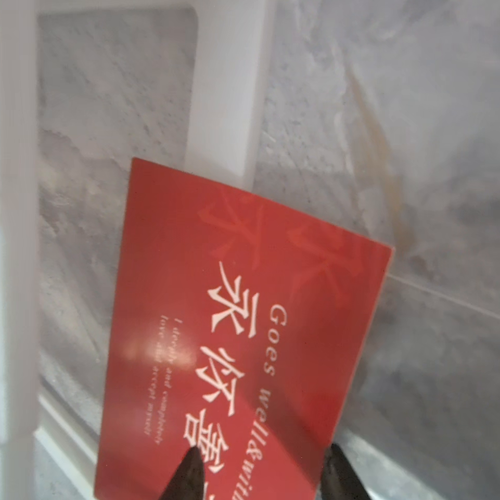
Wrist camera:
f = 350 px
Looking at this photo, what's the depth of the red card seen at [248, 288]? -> 10.8 cm
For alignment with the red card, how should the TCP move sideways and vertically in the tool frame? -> left by 0.6 cm, up by 3.4 cm
